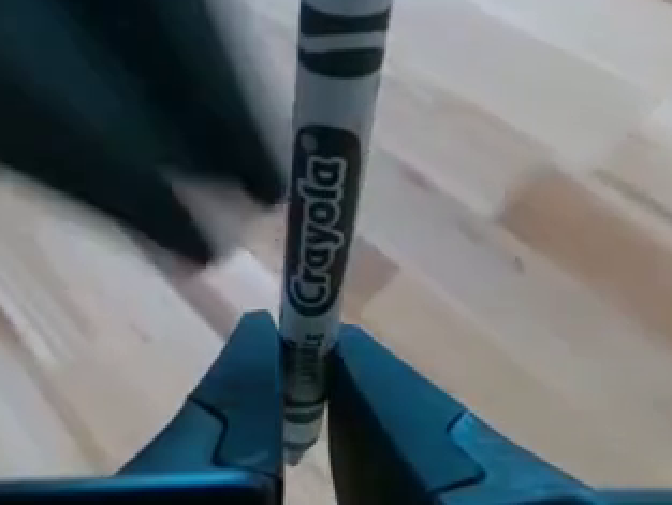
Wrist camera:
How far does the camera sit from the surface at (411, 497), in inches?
It's about 2.6 in away.
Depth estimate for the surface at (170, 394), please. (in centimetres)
Somewhere near 36.5 cm.
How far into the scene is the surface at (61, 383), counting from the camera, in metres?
0.390 m, roughly.
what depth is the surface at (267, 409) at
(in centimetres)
The depth is 7.5 cm.
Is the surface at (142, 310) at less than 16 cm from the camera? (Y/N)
N
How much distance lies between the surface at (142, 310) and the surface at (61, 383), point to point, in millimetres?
It's about 66 mm.
